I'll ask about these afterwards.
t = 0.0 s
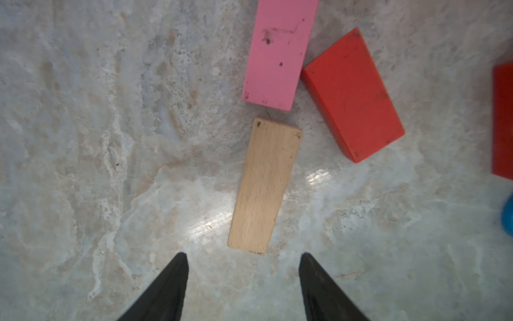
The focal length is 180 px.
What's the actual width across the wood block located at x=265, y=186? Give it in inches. 1.2
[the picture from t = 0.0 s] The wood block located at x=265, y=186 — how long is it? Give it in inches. 3.6
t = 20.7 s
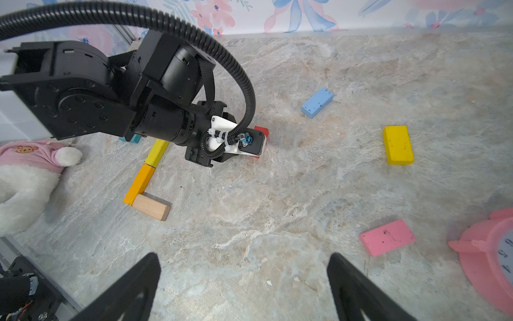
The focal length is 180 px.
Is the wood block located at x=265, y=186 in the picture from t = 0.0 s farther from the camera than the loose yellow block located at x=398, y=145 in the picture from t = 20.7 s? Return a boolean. False
